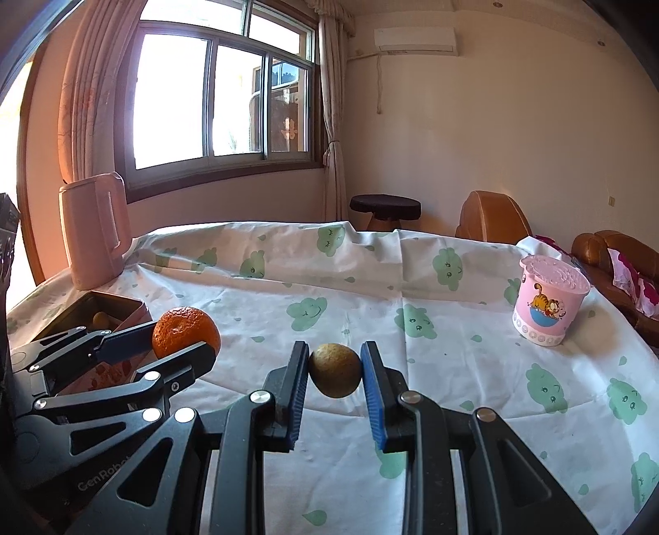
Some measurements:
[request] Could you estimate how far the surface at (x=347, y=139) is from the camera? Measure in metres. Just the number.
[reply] 2.27
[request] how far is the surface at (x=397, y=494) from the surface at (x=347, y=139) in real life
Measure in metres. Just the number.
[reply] 2.68
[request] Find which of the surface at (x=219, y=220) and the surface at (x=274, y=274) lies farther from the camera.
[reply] surface at (x=219, y=220)
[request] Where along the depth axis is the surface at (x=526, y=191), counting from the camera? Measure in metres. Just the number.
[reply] 1.66
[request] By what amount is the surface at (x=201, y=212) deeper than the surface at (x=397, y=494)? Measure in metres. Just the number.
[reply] 1.17
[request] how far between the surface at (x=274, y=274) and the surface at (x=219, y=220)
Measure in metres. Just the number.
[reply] 1.27
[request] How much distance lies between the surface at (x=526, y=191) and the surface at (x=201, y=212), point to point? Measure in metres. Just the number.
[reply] 2.56
